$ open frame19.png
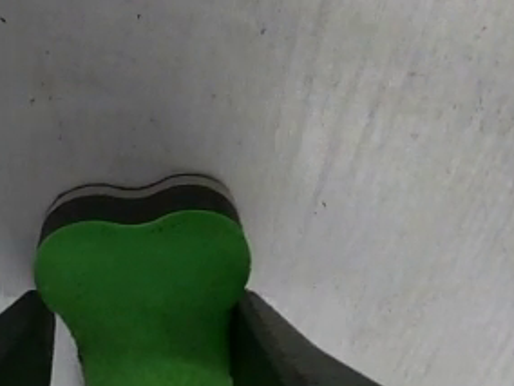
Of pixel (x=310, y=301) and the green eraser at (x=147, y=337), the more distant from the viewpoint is pixel (x=310, y=301).
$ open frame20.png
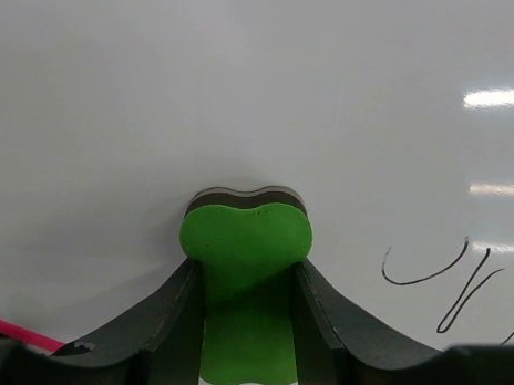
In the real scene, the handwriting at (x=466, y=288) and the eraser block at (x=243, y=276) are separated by 80 millimeters, point to point.
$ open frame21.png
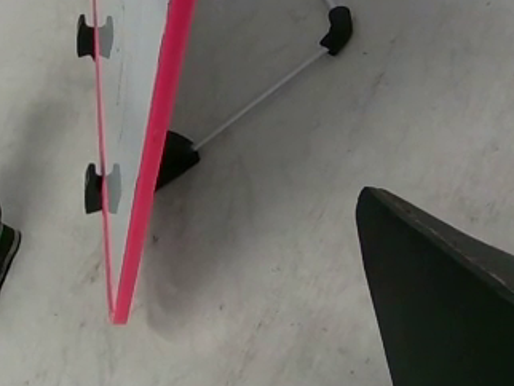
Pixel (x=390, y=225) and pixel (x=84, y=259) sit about 283 millimeters from each other.
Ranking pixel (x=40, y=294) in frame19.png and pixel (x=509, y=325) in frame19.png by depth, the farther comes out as pixel (x=509, y=325) in frame19.png.
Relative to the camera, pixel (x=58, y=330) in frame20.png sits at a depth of 165 millimeters.
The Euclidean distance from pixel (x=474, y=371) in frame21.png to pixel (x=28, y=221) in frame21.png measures 396 millimeters.
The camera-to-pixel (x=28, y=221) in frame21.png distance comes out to 442 millimeters.
